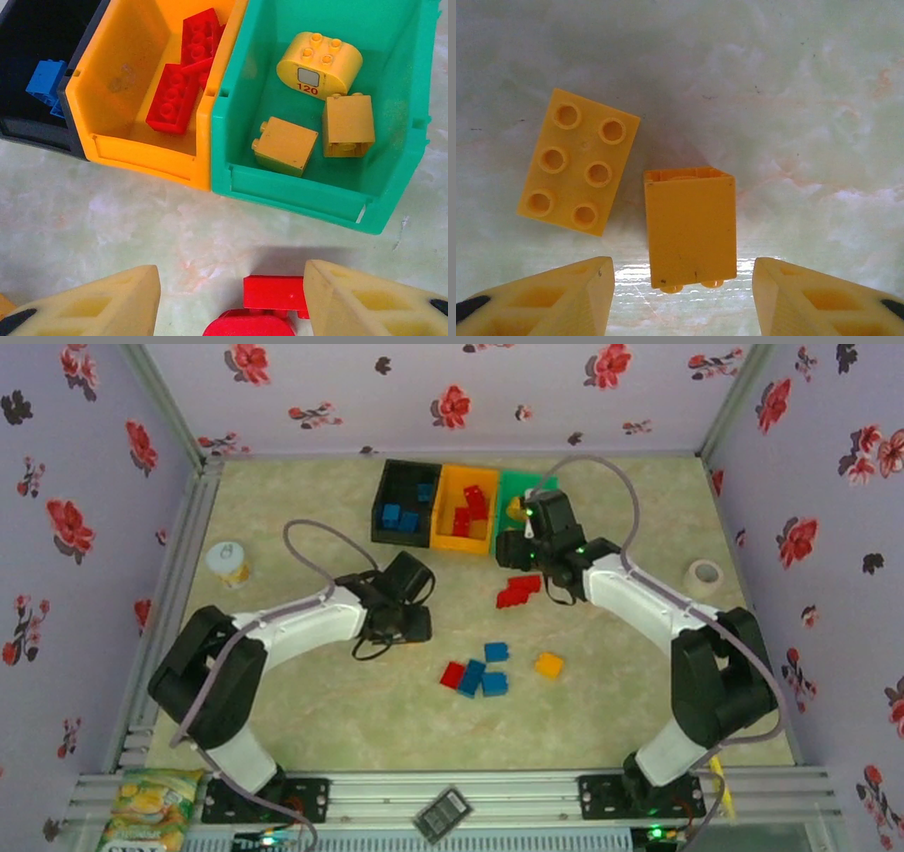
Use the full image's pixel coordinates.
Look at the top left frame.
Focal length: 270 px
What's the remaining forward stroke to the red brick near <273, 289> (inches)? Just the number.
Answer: 2.4
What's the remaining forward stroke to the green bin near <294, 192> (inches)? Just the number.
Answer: 3.7
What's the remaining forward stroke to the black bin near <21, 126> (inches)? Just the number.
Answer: 7.2
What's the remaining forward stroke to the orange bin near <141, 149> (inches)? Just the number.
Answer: 5.3
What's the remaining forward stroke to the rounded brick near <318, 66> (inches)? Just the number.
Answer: 6.1
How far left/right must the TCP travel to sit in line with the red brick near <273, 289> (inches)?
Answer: right 1.2
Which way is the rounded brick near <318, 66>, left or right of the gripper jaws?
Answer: right
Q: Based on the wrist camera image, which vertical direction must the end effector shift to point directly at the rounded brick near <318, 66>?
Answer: up
